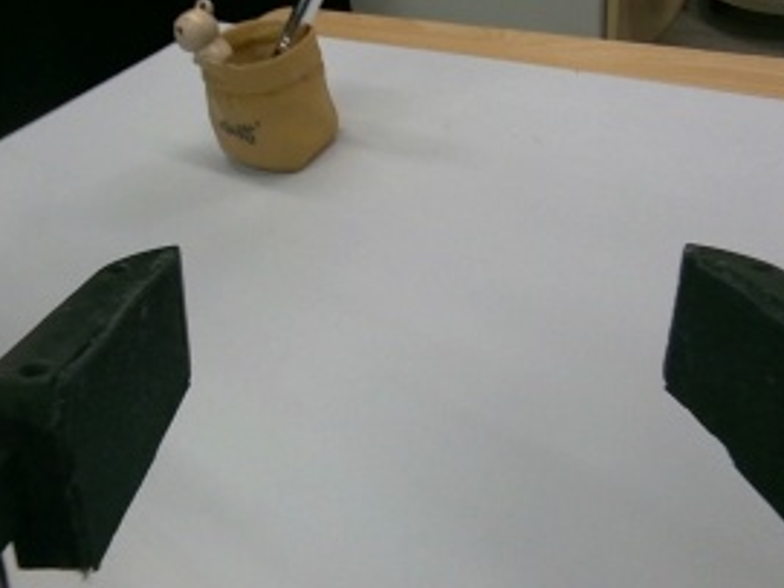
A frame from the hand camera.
The small tan pouch-like cup less wide than 3.8 cm?
1) No
2) Yes
Answer: 1
